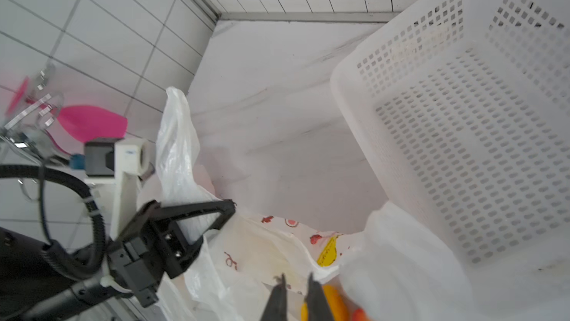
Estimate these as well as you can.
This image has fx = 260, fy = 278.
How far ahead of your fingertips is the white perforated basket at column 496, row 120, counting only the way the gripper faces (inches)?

11.7in.

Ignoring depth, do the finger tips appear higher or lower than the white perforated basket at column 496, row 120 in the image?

The finger tips are lower in the image.

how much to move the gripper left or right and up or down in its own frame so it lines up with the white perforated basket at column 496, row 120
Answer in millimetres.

It's 292mm right and 44mm down in the gripper's frame.

